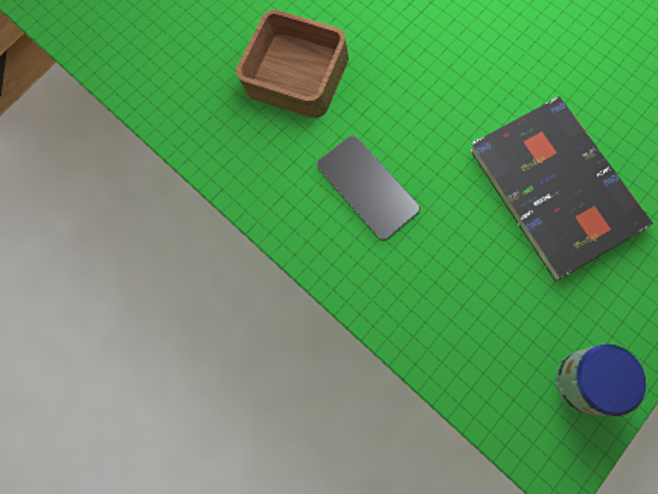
1. Which one is more distant from the lens: the can at (602, 380) or the phone at (367, 188)?
phone
2. For this image, is the camera closer to the book at (559, 188) or not, when compared with the bin at (294, 63)? (Y/N)
Y
3. Which is further off, the spot at (543, 241) or the spot at (308, 320)?
spot at (308, 320)
4. At what distance from the camera does the spot at (498, 130) appear (cm)? Just the number.
81.9
5. What's the distance from my viewpoint to the spot at (338, 173) (cm)? Just the number.
85.3
6. Could you check which is nearer to the camera, the spot at (358, 435) or the spot at (393, 182)?
spot at (393, 182)
7. I want to know how far the spot at (541, 168) is from the camera. Give it in cm. Just the number.
79.9
8. Q: distance between the book at (559, 188) and the spot at (543, 241) (cm)? Just the number.
7.8
